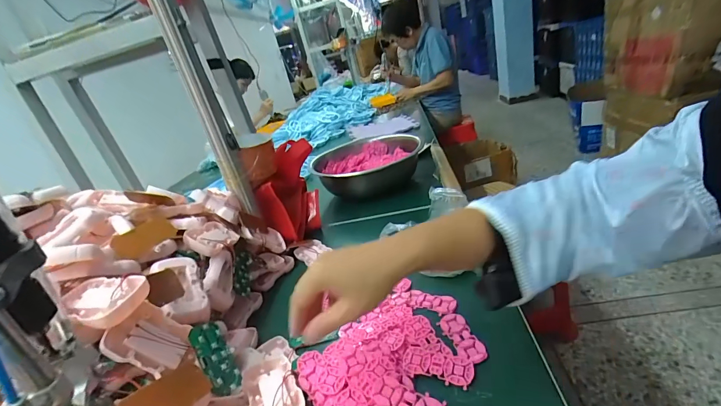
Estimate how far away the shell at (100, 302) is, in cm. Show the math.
Edge pixels: (61, 299), (148, 293)
Actual size ≈ 8.2 cm
Size in the image = √((148 − 61)² + (299 − 293)²) = 87 px
Focal length ≈ 340 px
Distance = focal length × actual size / size in the image = 340 × 8.2 / 87 = 32.0 cm
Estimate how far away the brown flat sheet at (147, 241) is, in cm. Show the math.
Edge pixels: (114, 253), (171, 224)
Actual size ≈ 8.6 cm
Size in the image = √((171 − 114)² + (253 − 224)²) = 64 px
Distance = focal length × actual size / size in the image = 340 × 8.6 / 64 = 45.7 cm
